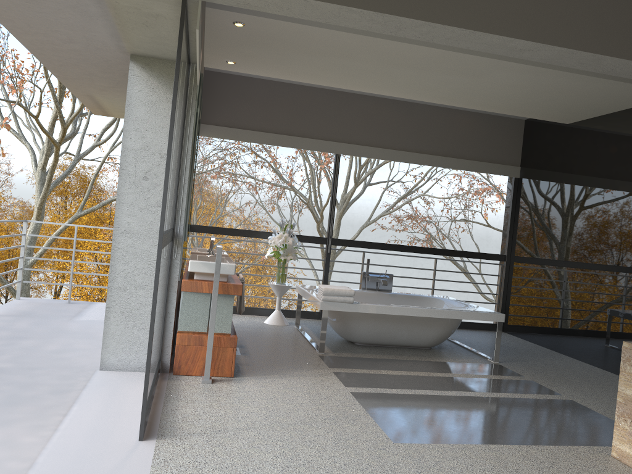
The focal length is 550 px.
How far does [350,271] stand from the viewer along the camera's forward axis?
8.72 metres

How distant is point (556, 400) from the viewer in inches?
174

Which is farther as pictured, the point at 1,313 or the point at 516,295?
the point at 516,295

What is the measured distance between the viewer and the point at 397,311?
537 centimetres

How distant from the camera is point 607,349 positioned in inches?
227

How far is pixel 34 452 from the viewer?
2.59 metres

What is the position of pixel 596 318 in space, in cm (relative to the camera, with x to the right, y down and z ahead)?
(306, 95, 597)

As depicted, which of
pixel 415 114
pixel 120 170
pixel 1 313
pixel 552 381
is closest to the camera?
pixel 120 170

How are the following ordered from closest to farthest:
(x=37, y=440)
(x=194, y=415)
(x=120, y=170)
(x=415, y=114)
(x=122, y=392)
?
(x=37, y=440) → (x=194, y=415) → (x=122, y=392) → (x=120, y=170) → (x=415, y=114)

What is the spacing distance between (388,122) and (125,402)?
510cm

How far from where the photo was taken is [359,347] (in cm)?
571

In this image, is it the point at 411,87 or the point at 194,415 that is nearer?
the point at 194,415

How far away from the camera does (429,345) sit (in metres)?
5.89

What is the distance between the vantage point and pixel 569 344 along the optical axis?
6343 mm

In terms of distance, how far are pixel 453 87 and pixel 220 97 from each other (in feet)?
9.39

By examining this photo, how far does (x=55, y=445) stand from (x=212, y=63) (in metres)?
4.10

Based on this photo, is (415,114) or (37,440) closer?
(37,440)

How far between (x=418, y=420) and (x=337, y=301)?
70.8 inches

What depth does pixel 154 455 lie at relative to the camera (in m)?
2.68

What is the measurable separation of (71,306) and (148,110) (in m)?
3.36

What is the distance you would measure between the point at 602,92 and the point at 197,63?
13.1 feet

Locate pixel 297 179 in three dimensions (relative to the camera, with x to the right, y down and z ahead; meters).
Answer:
(-0.29, -0.83, 8.80)

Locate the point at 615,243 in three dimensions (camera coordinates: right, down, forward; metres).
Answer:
(3.18, 0.13, 5.80)
